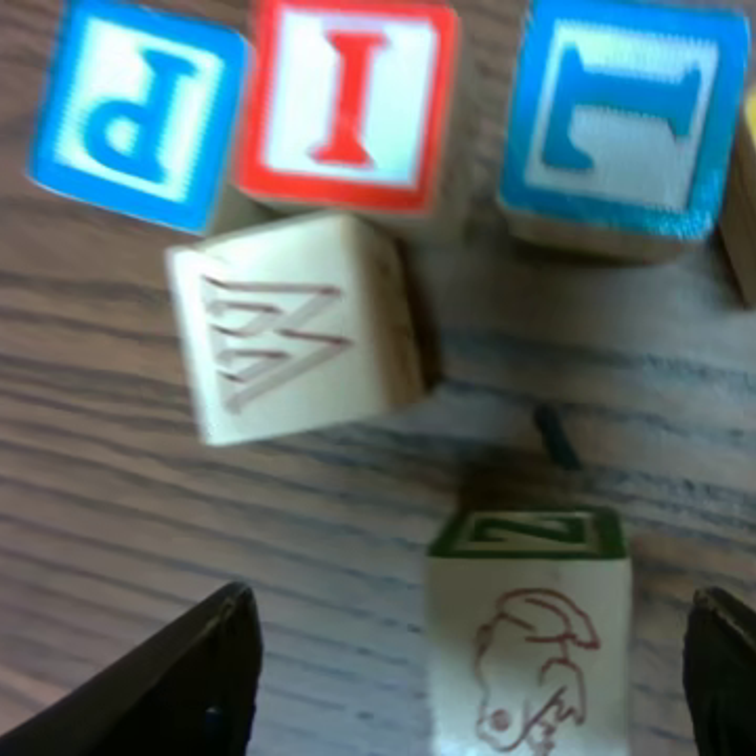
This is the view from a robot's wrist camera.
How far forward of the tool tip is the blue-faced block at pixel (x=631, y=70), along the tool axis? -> 2.9 cm
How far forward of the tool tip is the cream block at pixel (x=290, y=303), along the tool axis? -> 2.1 cm
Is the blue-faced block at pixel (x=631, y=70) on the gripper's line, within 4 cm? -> No
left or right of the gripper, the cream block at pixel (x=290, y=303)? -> Left
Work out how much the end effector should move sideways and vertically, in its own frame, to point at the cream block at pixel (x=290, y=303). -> 2.6 cm to the left / 4.0 cm up
